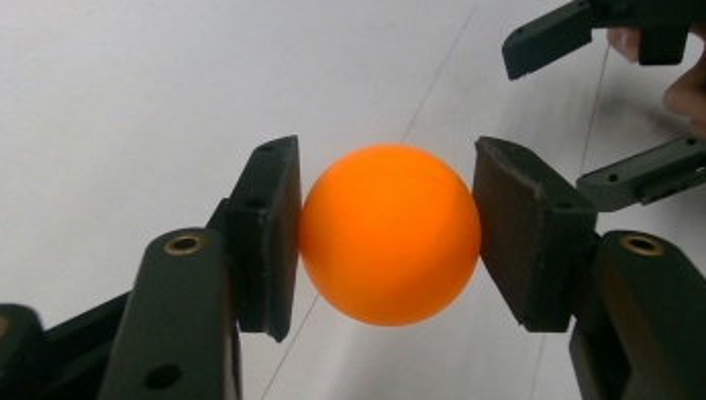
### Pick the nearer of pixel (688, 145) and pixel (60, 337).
pixel (60, 337)

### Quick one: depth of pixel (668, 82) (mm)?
288 mm

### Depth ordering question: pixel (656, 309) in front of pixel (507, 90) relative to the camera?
yes

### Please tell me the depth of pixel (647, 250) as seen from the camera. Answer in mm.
75 mm

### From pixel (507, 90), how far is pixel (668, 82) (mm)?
115 mm

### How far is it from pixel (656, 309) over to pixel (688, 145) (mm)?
124 mm

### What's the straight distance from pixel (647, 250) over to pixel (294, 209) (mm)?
72 mm

